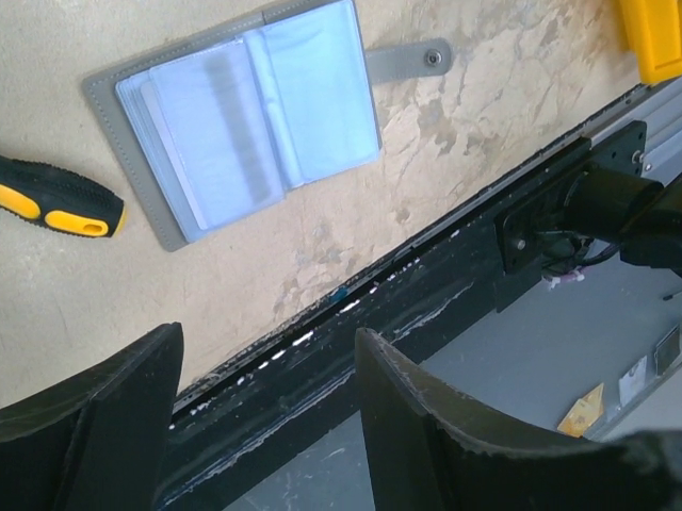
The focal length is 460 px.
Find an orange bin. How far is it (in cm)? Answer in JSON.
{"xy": [681, 31], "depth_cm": 36.6}
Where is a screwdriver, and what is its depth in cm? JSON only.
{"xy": [50, 196], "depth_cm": 20.9}
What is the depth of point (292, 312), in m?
0.345
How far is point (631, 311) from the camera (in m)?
0.620
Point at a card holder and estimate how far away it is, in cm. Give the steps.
Location: (252, 116)
Edge pixels: (150, 164), (364, 67)
Span in the image = sqrt((364 - 150)^2 + (164 - 67)^2) = 235 px
Physical span ≈ 13.4 cm
Distance from the camera = focal length * physical span / span in the image = 460 * 13.4 / 235 = 26.2 cm
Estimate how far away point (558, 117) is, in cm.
40.2
